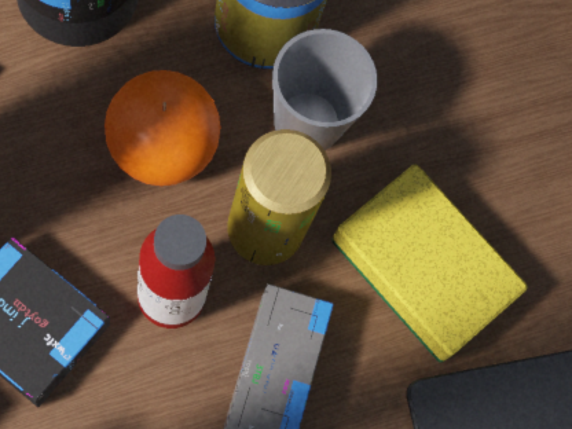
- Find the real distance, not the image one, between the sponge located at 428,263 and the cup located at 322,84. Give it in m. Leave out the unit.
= 0.148
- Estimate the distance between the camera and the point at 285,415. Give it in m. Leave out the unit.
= 0.845
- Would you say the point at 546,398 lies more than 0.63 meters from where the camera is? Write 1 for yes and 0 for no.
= 1
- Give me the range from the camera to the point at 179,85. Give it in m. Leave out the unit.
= 0.867
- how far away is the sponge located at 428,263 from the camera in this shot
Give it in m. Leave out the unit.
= 0.889
